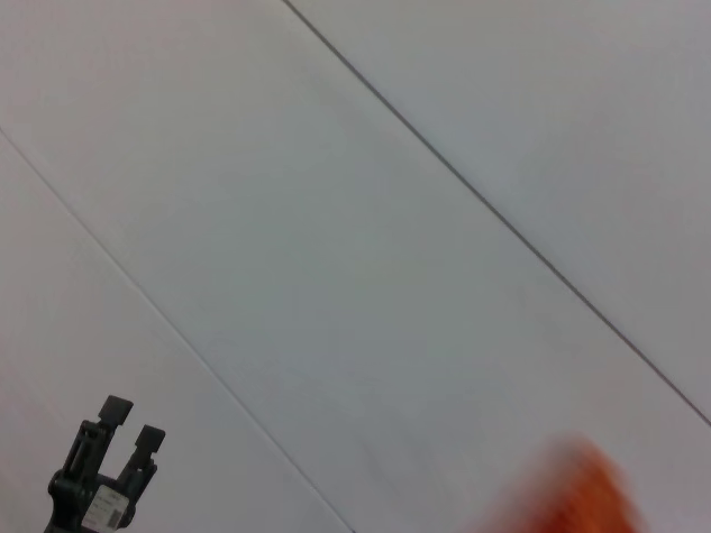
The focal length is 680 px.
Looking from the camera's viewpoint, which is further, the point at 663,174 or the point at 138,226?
the point at 138,226

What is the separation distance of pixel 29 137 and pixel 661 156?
45.9 cm

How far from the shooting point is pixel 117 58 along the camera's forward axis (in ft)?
1.692

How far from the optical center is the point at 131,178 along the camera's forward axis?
1.740 ft

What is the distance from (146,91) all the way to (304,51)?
4.99 inches

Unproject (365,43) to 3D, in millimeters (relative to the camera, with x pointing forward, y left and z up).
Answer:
(467, -7, 153)

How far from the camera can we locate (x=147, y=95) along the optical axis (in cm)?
51.5

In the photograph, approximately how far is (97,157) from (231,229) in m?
0.120

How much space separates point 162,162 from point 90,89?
0.253 ft

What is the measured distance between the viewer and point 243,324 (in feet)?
1.715

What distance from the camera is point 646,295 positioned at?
0.437m

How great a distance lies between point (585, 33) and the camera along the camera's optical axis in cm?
43.1

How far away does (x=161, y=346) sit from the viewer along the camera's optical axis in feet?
1.774

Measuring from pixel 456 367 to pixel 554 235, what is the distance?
0.392ft

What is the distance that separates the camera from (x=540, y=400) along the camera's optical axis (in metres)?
0.482

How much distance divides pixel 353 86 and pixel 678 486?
35.2cm

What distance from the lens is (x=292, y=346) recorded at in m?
0.514

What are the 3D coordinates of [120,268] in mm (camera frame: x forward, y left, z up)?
(543, 186, -2)

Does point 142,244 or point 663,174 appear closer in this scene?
point 663,174

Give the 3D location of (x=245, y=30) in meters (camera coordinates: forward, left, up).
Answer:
(0.489, 0.078, 0.168)
